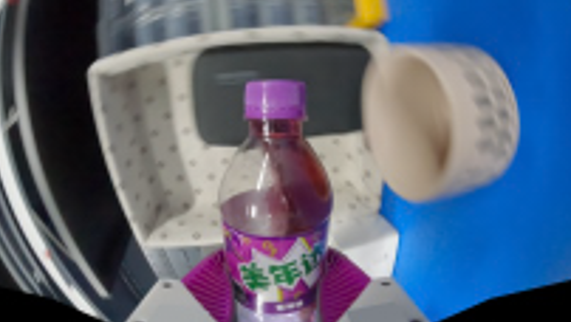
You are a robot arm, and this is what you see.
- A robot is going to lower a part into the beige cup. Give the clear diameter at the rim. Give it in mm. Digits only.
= 89
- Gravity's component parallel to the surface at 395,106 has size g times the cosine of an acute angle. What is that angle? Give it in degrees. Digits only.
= 3
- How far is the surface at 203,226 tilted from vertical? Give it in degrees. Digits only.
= 3
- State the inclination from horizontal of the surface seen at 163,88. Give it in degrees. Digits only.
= 89
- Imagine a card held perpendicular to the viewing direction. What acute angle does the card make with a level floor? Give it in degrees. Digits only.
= 80
